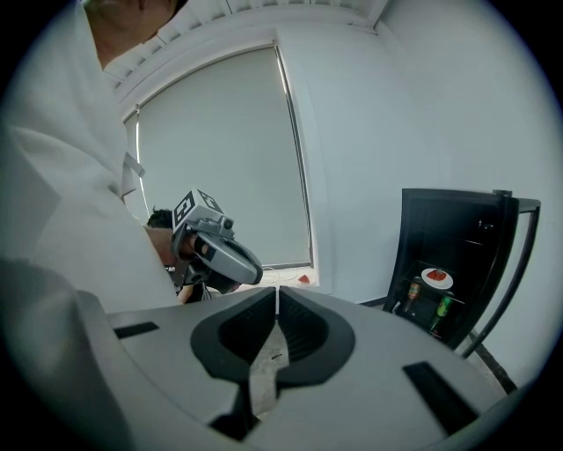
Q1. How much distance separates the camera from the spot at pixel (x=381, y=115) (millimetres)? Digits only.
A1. 406

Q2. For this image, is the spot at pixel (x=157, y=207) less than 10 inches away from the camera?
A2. No

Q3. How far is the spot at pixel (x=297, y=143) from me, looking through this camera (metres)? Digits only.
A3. 0.512

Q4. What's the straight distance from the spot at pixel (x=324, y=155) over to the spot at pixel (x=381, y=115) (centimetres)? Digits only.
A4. 33.9

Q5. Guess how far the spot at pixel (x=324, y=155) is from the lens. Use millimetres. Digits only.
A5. 516

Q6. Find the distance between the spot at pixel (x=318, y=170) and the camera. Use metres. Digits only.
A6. 0.537

